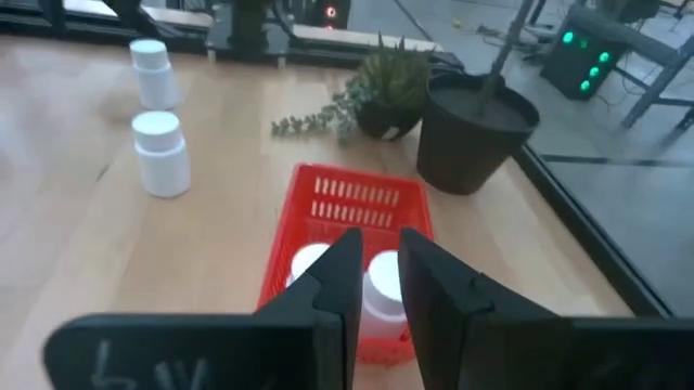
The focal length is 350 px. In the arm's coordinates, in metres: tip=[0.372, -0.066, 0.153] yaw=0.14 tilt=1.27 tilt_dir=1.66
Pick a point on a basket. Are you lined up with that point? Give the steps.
Basket: at (352, 211)
Spot straight below the gripper: below the image
Error right in the image: about 0.017 m
Error up in the image: about 0.173 m
Image right, in the arm's axes = (cos(yaw), sin(yaw)) = (cos(0.14), sin(0.14)) = (0.990, 0.140)
Image up, in the arm's axes = (-sin(yaw), cos(yaw)) = (-0.140, 0.990)
Move = error right * image right + error up * image up = 0.017 * (0.990, 0.140) + 0.173 * (-0.140, 0.990) = (-0.007, 0.174) m
New position = tip + move = (0.372, -0.066) + (-0.007, 0.174) = (0.365, 0.108) m
Length of the move = sqrt((-0.007)^2 + 0.174^2) = 0.174 m
Lined up (within 0.02 m)? 0.174 >= 0.02, so no
